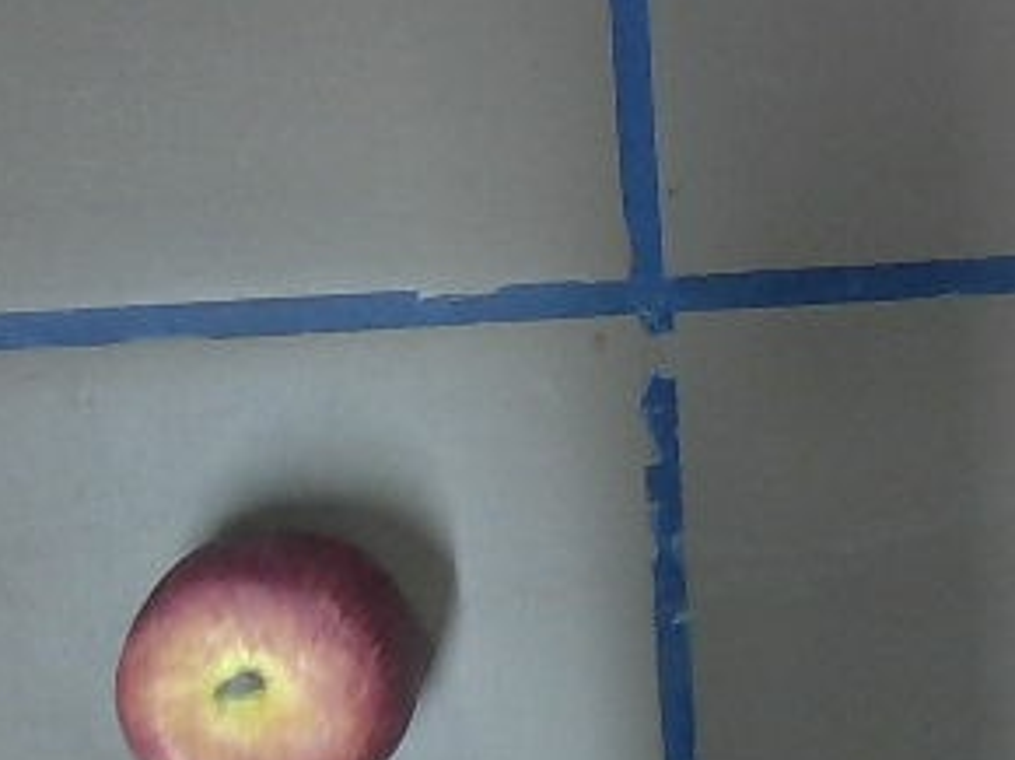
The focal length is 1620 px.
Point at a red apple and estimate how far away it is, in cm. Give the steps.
Location: (271, 656)
Opposite edges: (132, 631), (409, 716)
Size in pixels = √((409 − 132)² + (716 − 631)²) = 290 px
True size ≈ 7.2 cm
Depth = focal length × true size / size in pixels = 1620 × 7.2 / 290 = 40.2 cm
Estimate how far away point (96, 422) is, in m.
0.446
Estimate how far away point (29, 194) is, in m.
0.433
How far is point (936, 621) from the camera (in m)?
0.460
